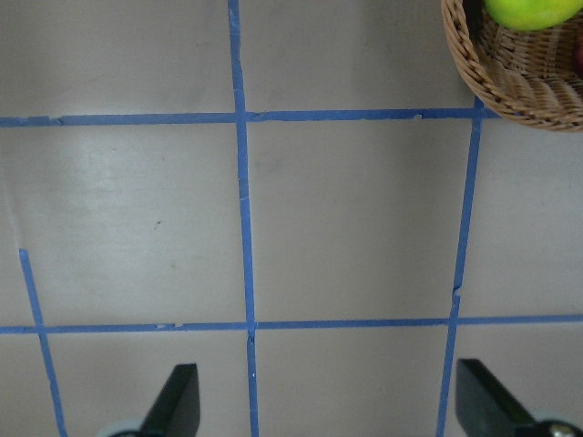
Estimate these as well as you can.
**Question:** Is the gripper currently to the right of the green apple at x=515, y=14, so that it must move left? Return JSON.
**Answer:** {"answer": false}

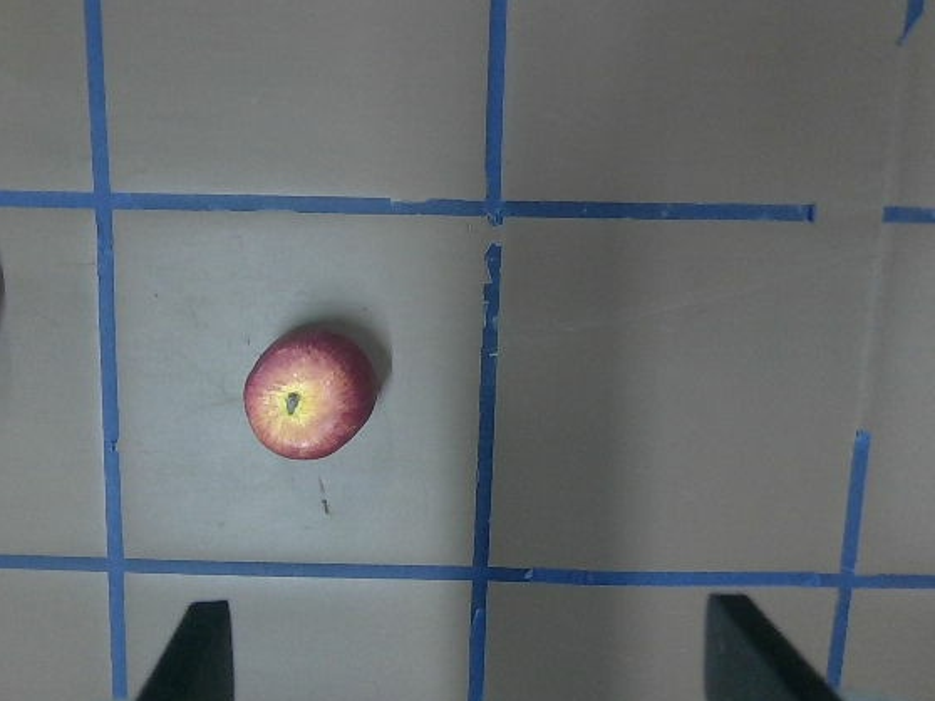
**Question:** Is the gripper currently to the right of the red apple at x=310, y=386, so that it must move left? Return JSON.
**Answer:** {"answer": true}

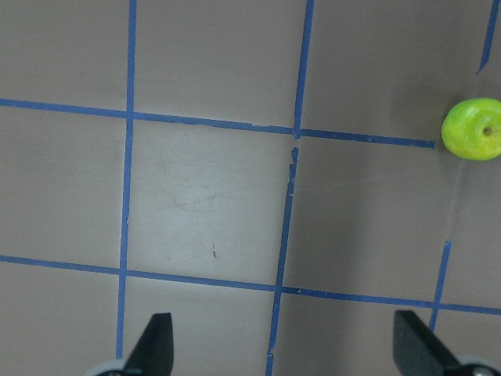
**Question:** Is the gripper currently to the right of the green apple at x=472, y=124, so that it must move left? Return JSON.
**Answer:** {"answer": false}

